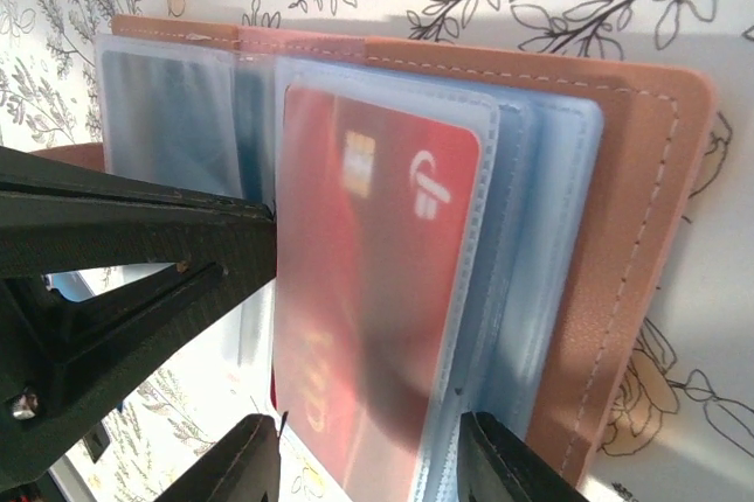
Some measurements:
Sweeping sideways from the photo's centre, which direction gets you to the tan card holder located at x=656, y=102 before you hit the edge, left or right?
right
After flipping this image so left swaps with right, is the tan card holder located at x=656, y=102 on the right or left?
left
